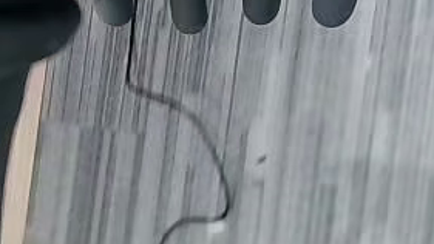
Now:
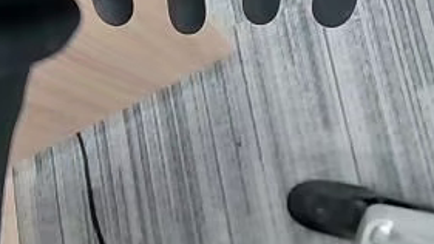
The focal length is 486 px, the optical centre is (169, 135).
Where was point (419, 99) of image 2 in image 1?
out of view
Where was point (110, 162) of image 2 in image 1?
out of view
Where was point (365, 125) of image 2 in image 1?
out of view
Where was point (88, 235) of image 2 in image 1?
out of view
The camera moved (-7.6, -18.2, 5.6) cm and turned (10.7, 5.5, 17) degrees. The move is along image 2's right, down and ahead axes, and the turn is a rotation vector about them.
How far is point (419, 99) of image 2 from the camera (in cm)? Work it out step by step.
In image 1: out of view, so can't triangulate
Depth by eye ≈ 58.7 cm
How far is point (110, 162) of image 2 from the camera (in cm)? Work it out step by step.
In image 1: out of view, so can't triangulate
Depth by eye ≈ 73.5 cm
